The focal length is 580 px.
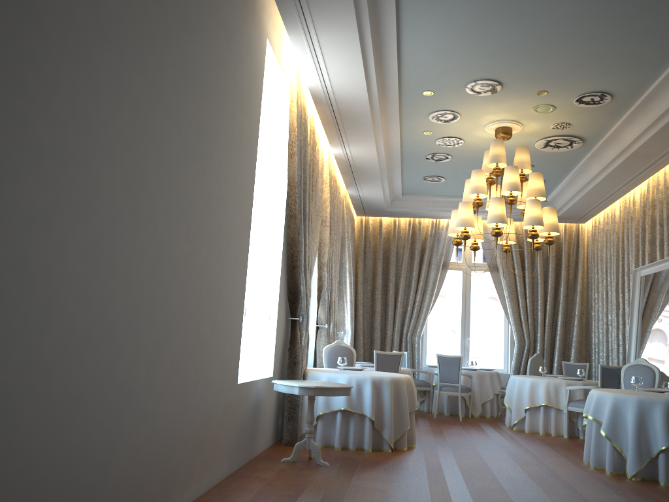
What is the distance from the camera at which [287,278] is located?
6.96 meters

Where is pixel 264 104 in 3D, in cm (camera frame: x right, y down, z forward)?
(-84, -176, 700)

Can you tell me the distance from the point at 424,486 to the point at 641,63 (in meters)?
4.90

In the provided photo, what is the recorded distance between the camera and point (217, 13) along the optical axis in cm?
424

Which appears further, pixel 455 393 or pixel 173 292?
pixel 455 393

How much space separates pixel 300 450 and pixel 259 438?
0.51m

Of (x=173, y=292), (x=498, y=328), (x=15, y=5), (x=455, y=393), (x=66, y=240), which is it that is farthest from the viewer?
(x=498, y=328)

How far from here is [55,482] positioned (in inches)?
97.5

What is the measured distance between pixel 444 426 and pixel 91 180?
25.1 ft

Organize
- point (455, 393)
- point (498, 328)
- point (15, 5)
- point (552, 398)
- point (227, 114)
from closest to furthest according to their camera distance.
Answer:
point (15, 5), point (227, 114), point (552, 398), point (455, 393), point (498, 328)

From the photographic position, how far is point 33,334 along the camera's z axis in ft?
7.53

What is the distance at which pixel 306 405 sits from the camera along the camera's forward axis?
6.76m

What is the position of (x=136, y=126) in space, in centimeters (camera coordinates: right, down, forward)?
(-105, -66, 307)

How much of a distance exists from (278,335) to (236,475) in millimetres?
1944

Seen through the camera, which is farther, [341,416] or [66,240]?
[341,416]

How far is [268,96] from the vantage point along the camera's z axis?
6989 millimetres

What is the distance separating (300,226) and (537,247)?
3.43m

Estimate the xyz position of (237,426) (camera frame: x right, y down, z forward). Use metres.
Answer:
(-0.86, 1.56, 5.16)

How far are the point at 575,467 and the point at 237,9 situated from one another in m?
5.74

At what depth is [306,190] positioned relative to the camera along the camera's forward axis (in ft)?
23.1

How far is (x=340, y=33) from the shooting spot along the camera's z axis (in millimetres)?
5475

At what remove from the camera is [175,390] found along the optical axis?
147 inches
